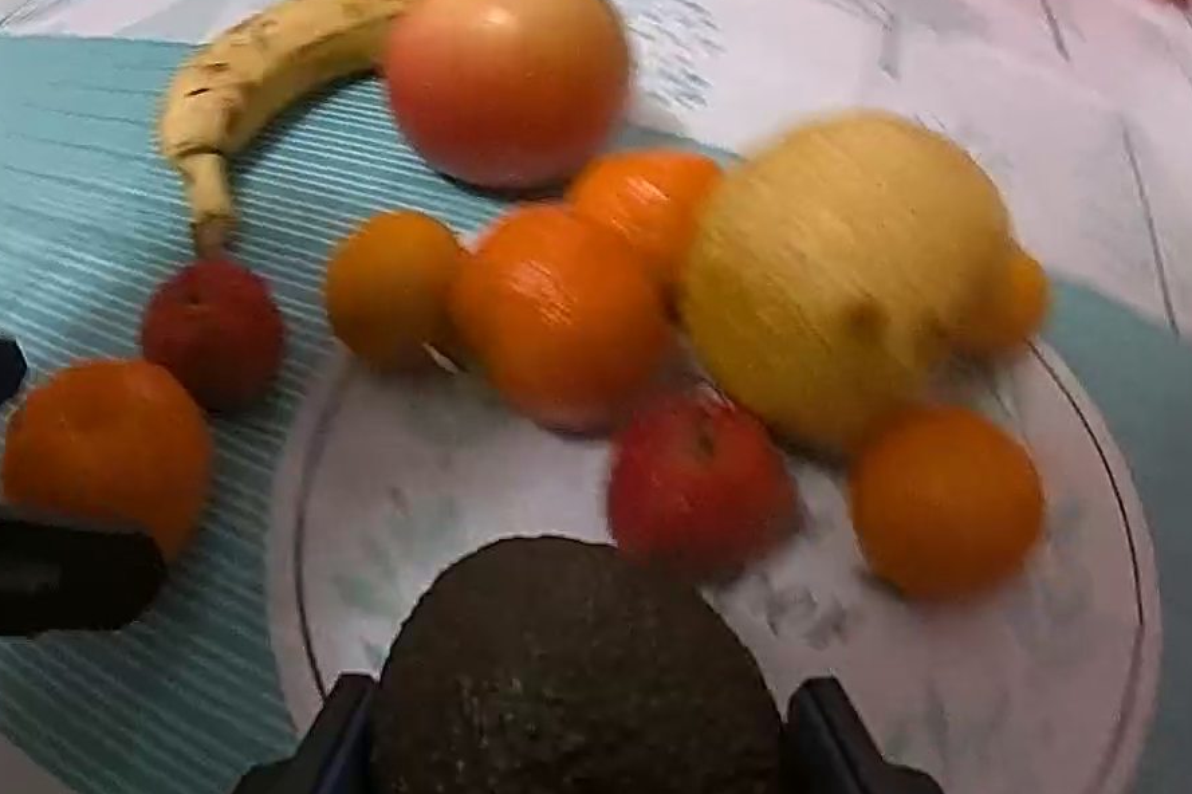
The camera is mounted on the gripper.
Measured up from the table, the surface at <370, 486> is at zero centimetres.
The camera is fifteen centimetres above the table.
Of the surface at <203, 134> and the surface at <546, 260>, the surface at <203, 134> is lower.
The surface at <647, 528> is two centimetres above the table.
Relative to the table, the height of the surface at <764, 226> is six centimetres.
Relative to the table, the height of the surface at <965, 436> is three centimetres.
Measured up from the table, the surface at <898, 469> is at three centimetres.
